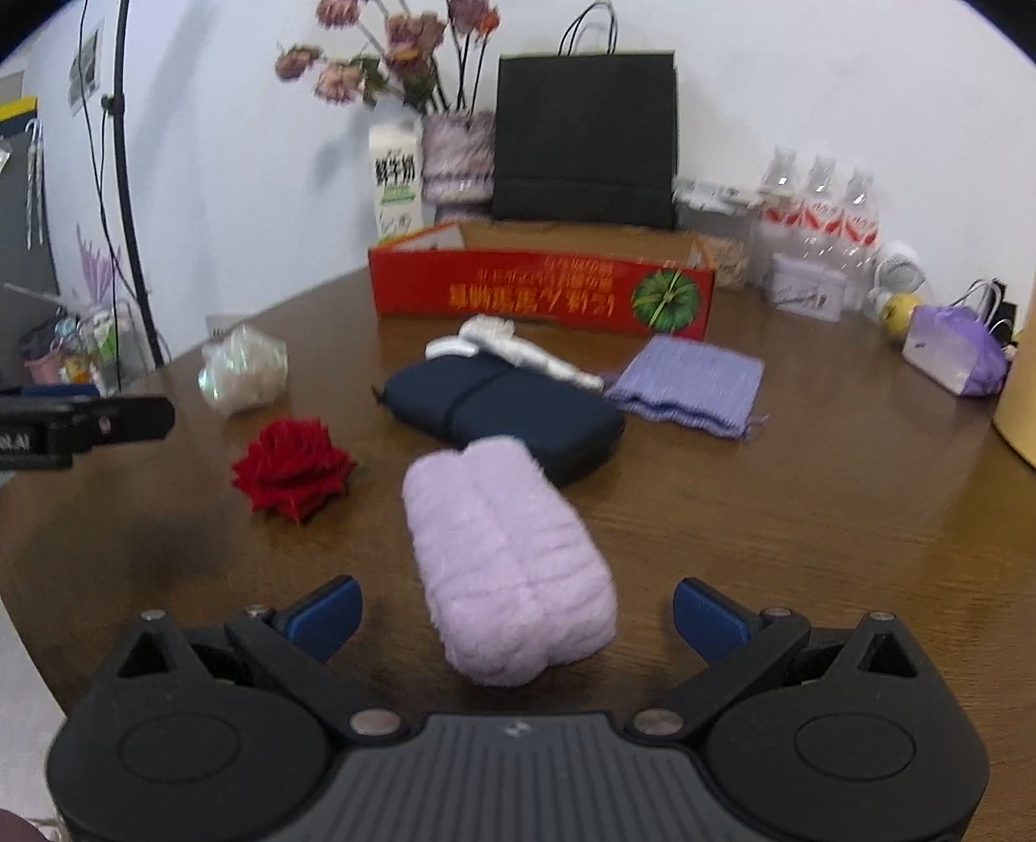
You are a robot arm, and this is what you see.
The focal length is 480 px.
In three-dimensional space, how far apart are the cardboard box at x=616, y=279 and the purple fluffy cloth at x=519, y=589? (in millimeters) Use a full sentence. A string stretched from the cardboard box at x=616, y=279 to the purple fluffy cloth at x=519, y=589 would measure 320 millimeters.
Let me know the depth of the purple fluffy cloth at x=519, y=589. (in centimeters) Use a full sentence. In camera coordinates, the purple fluffy cloth at x=519, y=589 has a depth of 13.4 centimeters.
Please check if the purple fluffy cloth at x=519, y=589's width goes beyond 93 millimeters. No
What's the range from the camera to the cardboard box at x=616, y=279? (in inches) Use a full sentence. Along the camera's viewing axis, the cardboard box at x=616, y=279 is 14.8 inches out.
